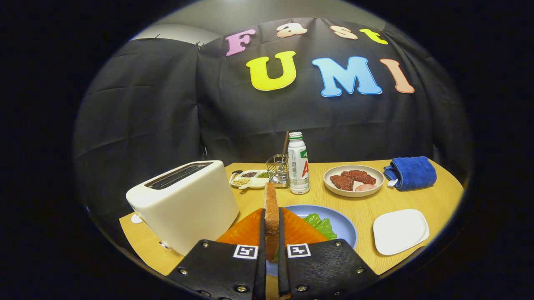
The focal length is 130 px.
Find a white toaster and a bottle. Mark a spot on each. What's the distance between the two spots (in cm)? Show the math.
White toaster: at (185, 200), depth ≈ 15.2 cm
Bottle: at (298, 164), depth ≈ 36.8 cm
Offset across the image ≈ 20.3 cm
Depth offset = 36.8 − 15.2 = 21.6 cm
Distance = √(offset across the image² + depth offset²) = √(20.3² + 21.6²) = 29.6 cm
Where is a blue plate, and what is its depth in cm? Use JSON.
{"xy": [340, 223], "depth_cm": 19.8}
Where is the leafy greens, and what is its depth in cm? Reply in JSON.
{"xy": [320, 225], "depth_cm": 20.2}
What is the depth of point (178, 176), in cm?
21.0
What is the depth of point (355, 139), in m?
0.581
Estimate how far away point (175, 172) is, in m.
0.236
